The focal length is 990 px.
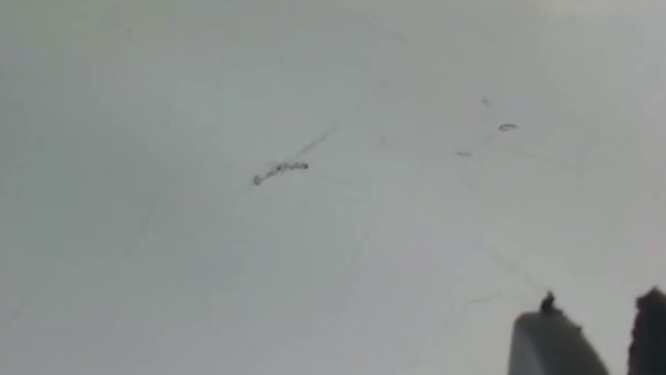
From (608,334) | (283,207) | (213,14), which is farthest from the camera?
(213,14)

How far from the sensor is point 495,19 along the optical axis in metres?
0.29

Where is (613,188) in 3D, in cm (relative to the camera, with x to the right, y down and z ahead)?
(7.3, 0.0, 27.3)

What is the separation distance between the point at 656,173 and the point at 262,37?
116mm

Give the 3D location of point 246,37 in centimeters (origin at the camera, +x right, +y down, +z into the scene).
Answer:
(-2.6, -4.6, 30.1)

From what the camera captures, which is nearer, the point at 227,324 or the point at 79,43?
the point at 227,324

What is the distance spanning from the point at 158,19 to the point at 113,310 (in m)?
0.09

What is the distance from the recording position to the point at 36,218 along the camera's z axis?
29.4cm

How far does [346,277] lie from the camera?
276 millimetres

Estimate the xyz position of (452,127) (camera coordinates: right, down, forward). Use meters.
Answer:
(0.033, -0.017, 0.284)

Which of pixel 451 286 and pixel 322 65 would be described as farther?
pixel 322 65

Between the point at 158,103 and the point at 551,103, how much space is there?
113mm

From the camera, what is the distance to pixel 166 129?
29.6 centimetres

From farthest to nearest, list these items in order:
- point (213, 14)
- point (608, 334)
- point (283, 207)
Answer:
point (213, 14)
point (283, 207)
point (608, 334)

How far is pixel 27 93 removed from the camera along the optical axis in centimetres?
30.7

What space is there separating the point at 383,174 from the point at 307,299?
41 millimetres

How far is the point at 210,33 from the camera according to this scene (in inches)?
11.96

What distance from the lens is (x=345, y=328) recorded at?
10.69 inches

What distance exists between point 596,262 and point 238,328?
3.75 inches

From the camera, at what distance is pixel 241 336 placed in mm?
275

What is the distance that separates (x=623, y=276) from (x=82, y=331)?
0.15 meters

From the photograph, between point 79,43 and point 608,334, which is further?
point 79,43

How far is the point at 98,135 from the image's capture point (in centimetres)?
29.9
